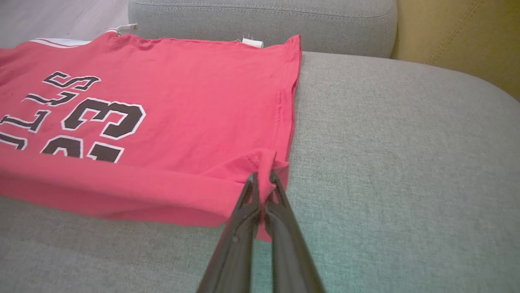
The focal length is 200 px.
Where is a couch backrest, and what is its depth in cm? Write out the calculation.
Pixel: (260, 20)
Edges: (138, 29), (396, 29)
Span in pixels = 396 - 138 = 258 px
Actual span ≈ 50.1 cm
Depth = focal length * actual span / span in pixels = 200 * 50.1 / 258 = 38.8 cm
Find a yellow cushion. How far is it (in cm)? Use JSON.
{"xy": [459, 36], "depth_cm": 27.7}
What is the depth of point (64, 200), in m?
0.145
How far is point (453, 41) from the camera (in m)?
0.286
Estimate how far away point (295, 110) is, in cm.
19.4
